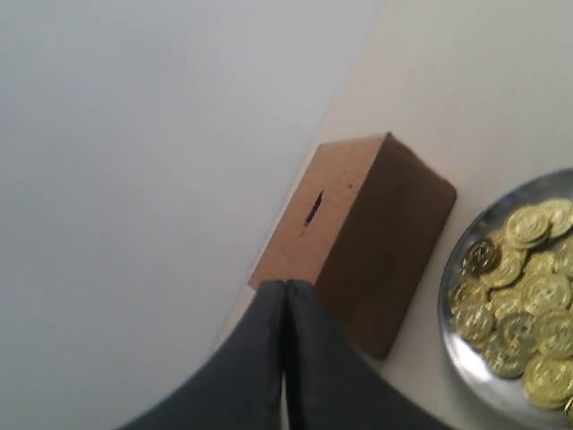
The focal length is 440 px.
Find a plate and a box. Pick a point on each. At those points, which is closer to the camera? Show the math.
Plate: at (458, 350), depth ~ 34.4 cm
Box: at (358, 233), depth ~ 40.0 cm
Comparison: 34.4 < 40.0
Closer to the camera: plate
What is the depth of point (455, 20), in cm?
64.7
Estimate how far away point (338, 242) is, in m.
0.391
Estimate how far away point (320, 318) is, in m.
0.094
